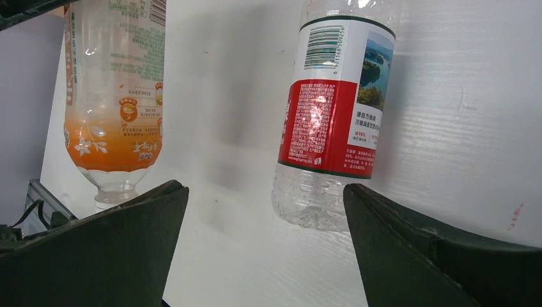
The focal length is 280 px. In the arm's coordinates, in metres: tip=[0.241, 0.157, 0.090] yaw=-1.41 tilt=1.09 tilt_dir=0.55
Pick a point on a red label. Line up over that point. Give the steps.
Red label: pixel (317, 150)
Spot straight below the gripper: (287, 185)
Gap right in the image ~ 0.020 m
Gap up in the image ~ 0.020 m
Image right, in the arm's axes = (cos(yaw), sin(yaw)) = (cos(-1.41), sin(-1.41)) = (0.160, -0.987)
Image up, in the arm's axes = (-sin(yaw), cos(yaw)) = (0.987, 0.160)
Move = gap right * image right + gap up * image up = 0.020 * (0.160, -0.987) + 0.020 * (0.987, 0.160) = (0.023, -0.017) m
Target = tip + move = (0.241, 0.157) + (0.023, -0.017) = (0.264, 0.140) m
Distance to move = sqrt(0.023**2 + (-0.017)**2) = 0.029 m
Already lined up (within 0.02 m)? 0.029 >= 0.02, so no
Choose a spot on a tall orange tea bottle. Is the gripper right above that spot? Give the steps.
Tall orange tea bottle: pixel (116, 29)
Spot straight below the gripper: (287, 185)
Gap right in the image ~ -0.087 m
Gap up in the image ~ 0.098 m
Image right, in the arm's axes = (cos(yaw), sin(yaw)) = (cos(-1.41), sin(-1.41)) = (0.160, -0.987)
Image up, in the arm's axes = (-sin(yaw), cos(yaw)) = (0.987, 0.160)
Move = gap right * image right + gap up * image up = -0.087 * (0.160, -0.987) + 0.098 * (0.987, 0.160) = (0.083, 0.102) m
Target = tip + move = (0.241, 0.157) + (0.083, 0.102) = (0.324, 0.259) m
Distance to move = sqrt(0.083**2 + 0.102**2) = 0.132 m
Lined up (within 0.02 m)? 0.132 >= 0.02, so no
